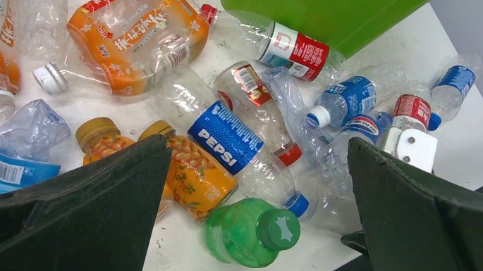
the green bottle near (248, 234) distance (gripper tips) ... 5 inches
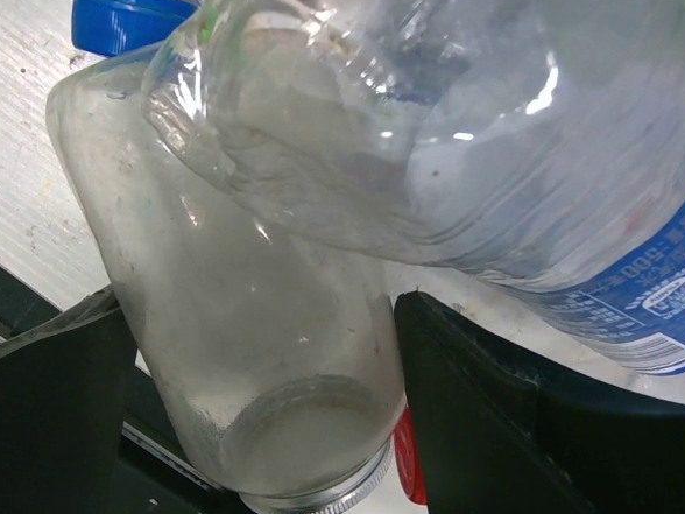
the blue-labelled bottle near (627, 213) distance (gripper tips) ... 4 inches
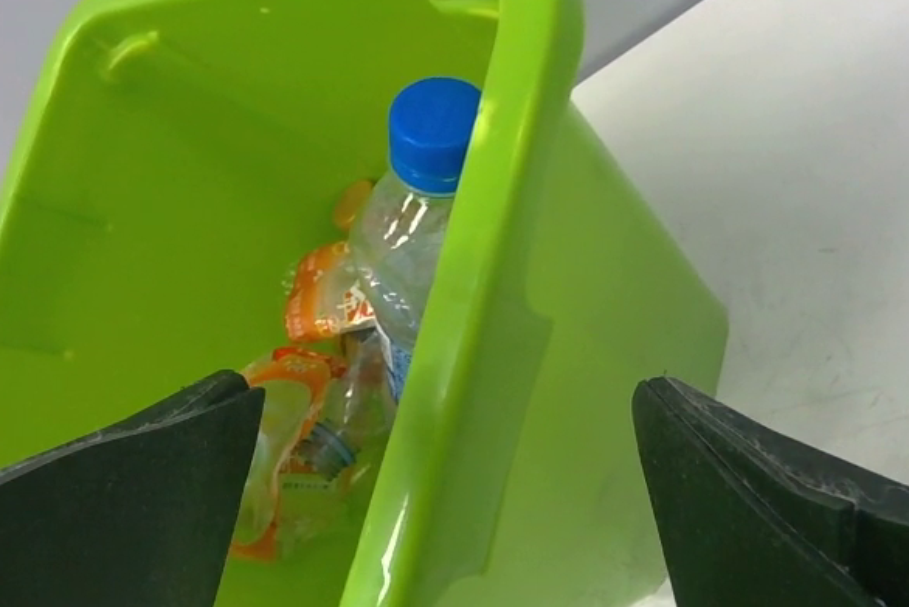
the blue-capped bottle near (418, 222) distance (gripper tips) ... 3 inches
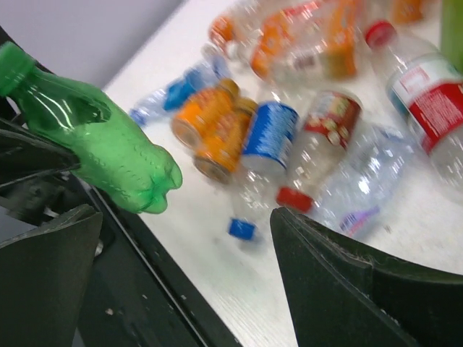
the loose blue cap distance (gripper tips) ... 9 inches
